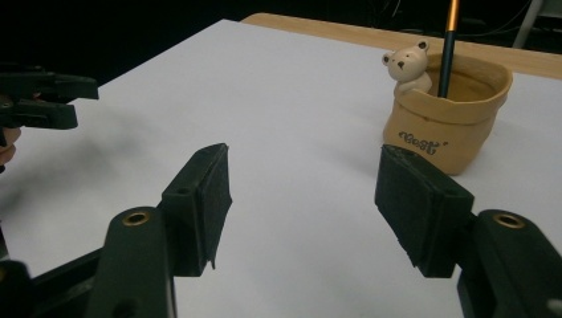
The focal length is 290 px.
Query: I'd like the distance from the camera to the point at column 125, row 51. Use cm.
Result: 82.5 cm
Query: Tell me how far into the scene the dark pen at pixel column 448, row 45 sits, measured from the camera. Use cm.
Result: 23.1 cm
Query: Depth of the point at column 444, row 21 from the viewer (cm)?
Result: 171.8 cm
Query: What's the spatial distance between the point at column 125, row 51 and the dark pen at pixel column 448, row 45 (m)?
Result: 0.861 m
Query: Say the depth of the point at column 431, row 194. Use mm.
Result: 73 mm
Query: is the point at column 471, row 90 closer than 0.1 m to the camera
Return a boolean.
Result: False
